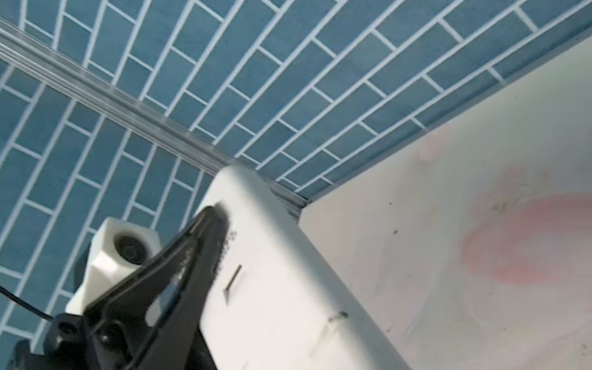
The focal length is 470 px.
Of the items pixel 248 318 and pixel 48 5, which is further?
pixel 48 5

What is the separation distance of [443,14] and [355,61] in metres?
0.122

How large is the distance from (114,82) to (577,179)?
2.114 feet

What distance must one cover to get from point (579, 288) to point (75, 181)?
25.93 inches

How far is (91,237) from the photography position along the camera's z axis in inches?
27.61

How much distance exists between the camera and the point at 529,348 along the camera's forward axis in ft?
1.087

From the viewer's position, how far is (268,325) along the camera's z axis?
0.149 m

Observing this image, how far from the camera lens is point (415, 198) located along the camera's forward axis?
55.4cm

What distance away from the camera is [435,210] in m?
0.510

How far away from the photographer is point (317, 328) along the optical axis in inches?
5.10

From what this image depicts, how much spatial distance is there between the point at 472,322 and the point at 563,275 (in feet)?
0.287

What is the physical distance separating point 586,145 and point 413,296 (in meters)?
0.208

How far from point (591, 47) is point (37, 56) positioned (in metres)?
0.698

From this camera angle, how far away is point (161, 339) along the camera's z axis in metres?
0.174

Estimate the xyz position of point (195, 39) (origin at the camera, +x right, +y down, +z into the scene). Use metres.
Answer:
(-0.121, -0.164, 0.643)

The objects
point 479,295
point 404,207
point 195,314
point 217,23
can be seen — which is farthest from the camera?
point 217,23

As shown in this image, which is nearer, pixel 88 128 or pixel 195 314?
pixel 195 314

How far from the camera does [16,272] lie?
0.638 m

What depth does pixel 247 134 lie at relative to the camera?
0.775 meters

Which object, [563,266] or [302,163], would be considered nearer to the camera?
[563,266]

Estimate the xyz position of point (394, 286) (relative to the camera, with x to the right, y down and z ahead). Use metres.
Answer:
(0.113, 0.110, 0.507)

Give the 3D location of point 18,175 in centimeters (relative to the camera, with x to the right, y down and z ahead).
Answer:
(-36.8, -0.3, 68.4)

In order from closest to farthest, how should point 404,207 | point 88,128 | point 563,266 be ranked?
1. point 563,266
2. point 404,207
3. point 88,128
